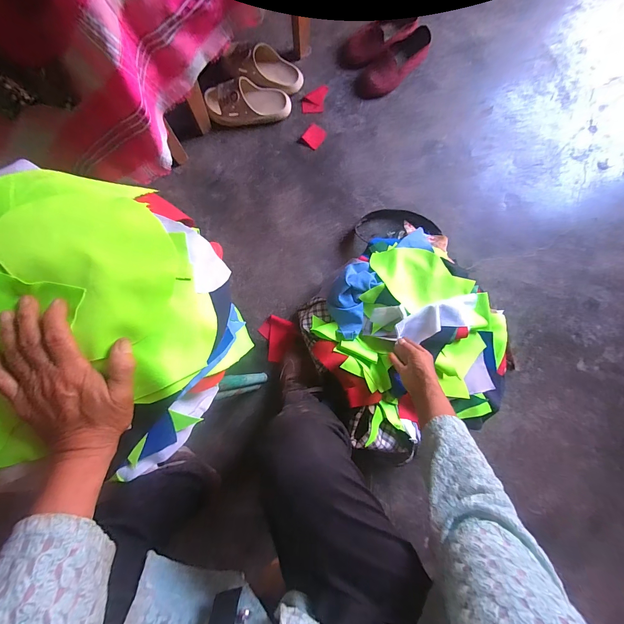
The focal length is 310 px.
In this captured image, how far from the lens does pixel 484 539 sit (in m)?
0.288

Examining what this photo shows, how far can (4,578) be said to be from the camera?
0.227m

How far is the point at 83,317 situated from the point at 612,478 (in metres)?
1.188

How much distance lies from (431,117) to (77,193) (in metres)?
0.878

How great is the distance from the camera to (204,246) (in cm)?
34.5

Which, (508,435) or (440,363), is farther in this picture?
(508,435)

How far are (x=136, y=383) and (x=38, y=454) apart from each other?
0.120 m

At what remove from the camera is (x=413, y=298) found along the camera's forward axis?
0.687 meters

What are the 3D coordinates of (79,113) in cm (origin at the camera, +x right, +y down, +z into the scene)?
(-36.8, -31.4, 48.4)

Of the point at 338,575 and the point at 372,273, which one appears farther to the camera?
the point at 372,273

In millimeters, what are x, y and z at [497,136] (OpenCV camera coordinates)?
(515, -487, 850)

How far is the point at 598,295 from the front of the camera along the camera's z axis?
2.723ft

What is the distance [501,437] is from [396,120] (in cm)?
88.0

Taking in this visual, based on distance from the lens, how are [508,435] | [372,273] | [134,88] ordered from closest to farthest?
[134,88]
[372,273]
[508,435]

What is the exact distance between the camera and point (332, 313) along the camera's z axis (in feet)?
2.302

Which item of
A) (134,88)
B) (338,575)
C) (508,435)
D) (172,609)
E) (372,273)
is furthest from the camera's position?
(508,435)

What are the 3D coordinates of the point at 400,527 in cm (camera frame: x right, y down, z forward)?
(21.1, 51.2, 72.8)

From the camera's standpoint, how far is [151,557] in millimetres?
381

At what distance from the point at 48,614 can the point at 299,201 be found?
2.607ft

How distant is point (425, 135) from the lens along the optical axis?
83.9 centimetres

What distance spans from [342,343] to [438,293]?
245 mm

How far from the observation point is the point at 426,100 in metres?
0.848
